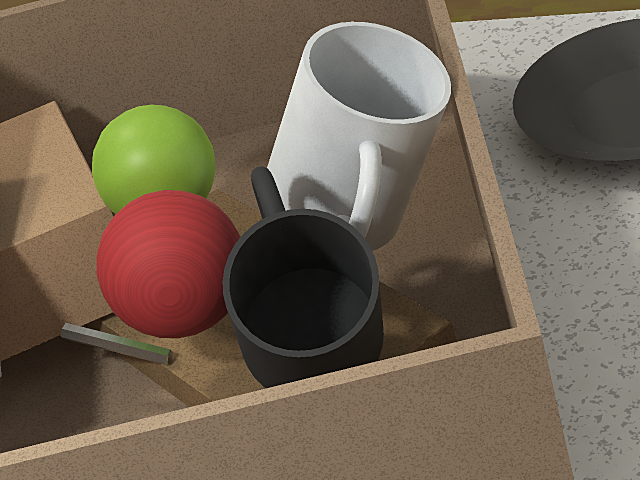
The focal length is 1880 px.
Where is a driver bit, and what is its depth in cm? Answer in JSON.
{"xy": [116, 344], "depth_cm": 96.0}
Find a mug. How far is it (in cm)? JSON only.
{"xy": [351, 143], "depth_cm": 89.8}
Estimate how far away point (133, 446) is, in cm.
78.1
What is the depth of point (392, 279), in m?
1.008
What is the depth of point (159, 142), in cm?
93.6
